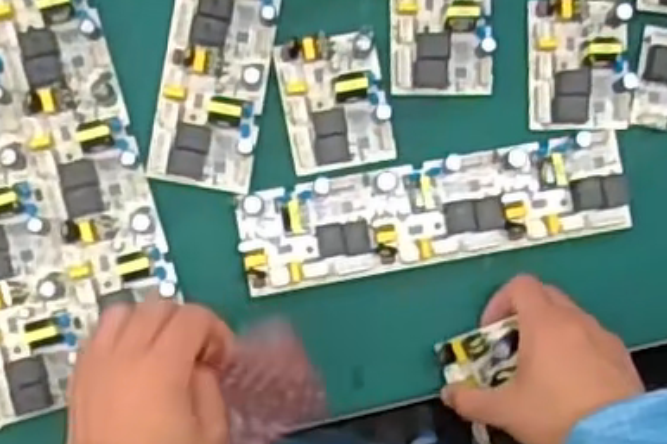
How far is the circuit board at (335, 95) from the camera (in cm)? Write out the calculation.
Edges: (322, 35), (348, 168)
True size ≈ 8.2 cm
Size in the image = √((348 − 322)² + (168 − 35)²) = 136 px
Focal length ≈ 1030 px
Depth = focal length × true size ÷ size in the image = 1030 × 8.2 ÷ 136 = 62.1 cm
